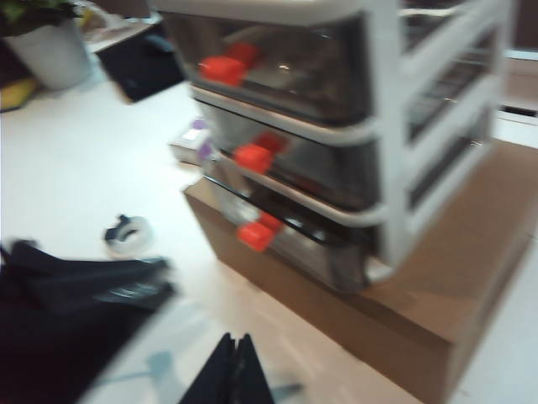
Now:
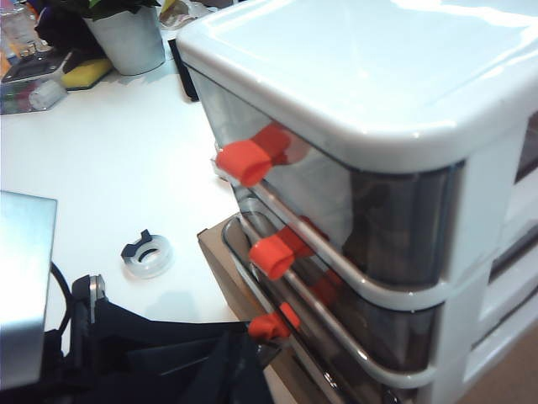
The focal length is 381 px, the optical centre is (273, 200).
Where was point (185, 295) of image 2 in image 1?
[174, 259]
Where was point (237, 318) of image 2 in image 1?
[226, 264]
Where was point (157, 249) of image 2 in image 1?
[137, 230]
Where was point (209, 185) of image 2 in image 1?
[170, 169]
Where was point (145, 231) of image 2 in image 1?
[122, 215]
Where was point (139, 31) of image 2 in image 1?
[64, 44]
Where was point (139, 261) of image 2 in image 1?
[122, 241]
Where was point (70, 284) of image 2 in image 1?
hidden
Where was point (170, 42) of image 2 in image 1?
[96, 52]
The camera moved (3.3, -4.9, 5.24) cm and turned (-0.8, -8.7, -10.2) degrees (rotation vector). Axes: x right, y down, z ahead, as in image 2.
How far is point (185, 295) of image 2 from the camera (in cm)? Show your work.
Match in image 1: (174, 259)
Lens distortion: small
Without the rotation = (174, 259) rotated by (0.8, 8.7, 10.2) degrees = (226, 239)
Disparity in y = 239 - 295 = -56 px
Pixels from centre = 239 - 200 = 39 px
Depth = (focal length × move down - pixels from centre × move ahead) / disparity = (381 × (-4.9) - 39 × 5.24) / (-56) = (-1866.9 - 204.36) / (-56) = -2071.26 / (-56) = 37.0 cm
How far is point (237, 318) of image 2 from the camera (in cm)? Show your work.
Match in image 1: (226, 264)
Lens distortion: small
Without the rotation = (226, 264) rotated by (0.8, 8.7, 10.2) degrees = (274, 254)
Disparity in y = 254 - 318 = -64 px
Pixels from centre = 254 - 200 = 54 px
Depth = (focal length × move down - pixels from centre × move ahead) / disparity = (381 × (-4.9) - 54 × 5.24) / (-64) = (-1866.9 - 282.96) / (-64) = -2149.86 / (-64) = 33.6 cm
